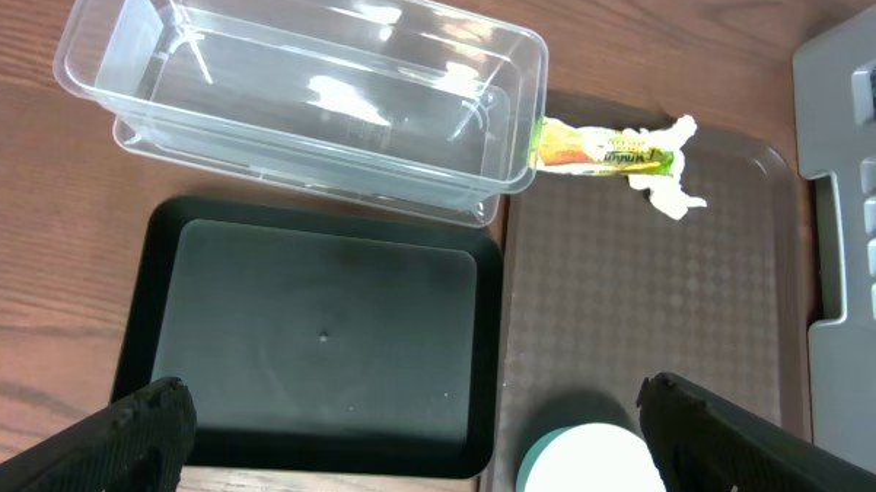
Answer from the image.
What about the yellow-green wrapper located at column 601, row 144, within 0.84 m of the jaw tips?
yep
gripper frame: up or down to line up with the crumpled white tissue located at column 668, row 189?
down
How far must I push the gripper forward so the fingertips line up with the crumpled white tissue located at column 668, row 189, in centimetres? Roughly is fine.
35
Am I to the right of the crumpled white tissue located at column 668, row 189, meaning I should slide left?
nope
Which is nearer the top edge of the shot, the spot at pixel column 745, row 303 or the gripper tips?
the spot at pixel column 745, row 303
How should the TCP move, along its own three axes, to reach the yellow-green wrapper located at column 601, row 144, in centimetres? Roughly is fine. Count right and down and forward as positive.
18, 5, 36
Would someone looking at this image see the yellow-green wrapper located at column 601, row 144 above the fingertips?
yep
